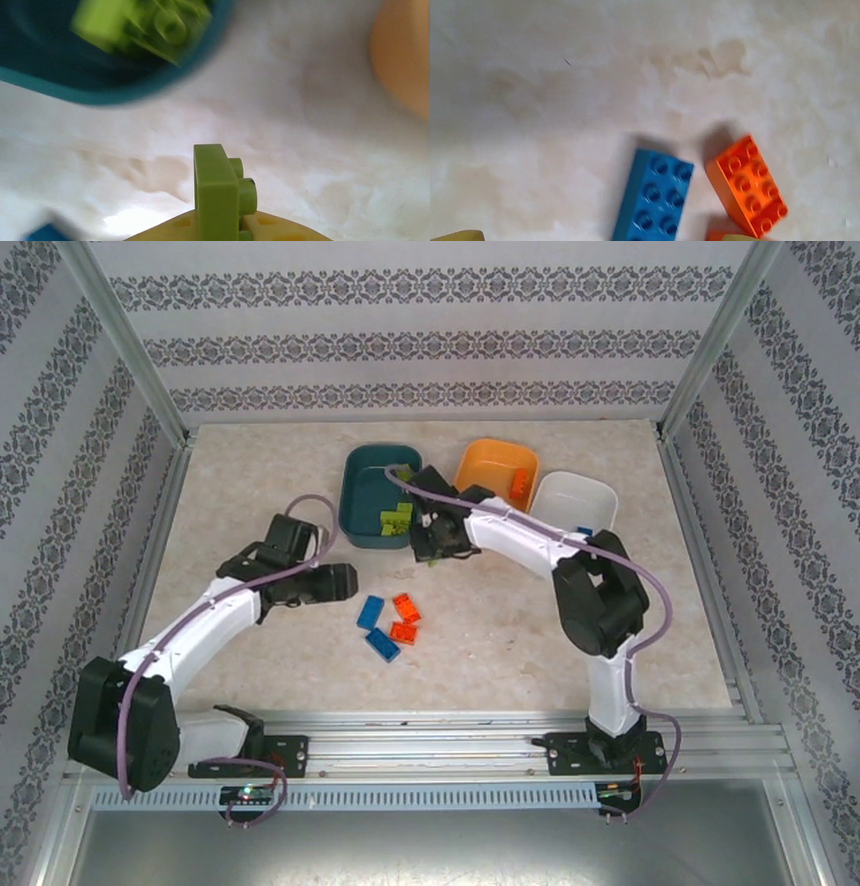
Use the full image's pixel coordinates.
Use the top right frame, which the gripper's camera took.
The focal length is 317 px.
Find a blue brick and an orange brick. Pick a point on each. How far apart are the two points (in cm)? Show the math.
Blue brick: at (653, 207), depth: about 18.0 cm
Orange brick: at (747, 185), depth: about 19.8 cm
Gap in the image plane: about 6.3 cm
Depth gap = 19.8 - 18.0 = 1.8 cm
Distance = sqrt(gap in the image plane^2 + depth gap^2) = sqrt(6.3^2 + 1.8^2) = 6.6 cm
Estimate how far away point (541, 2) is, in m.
0.177
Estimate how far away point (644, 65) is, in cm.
19.7
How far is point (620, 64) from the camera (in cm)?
19.2
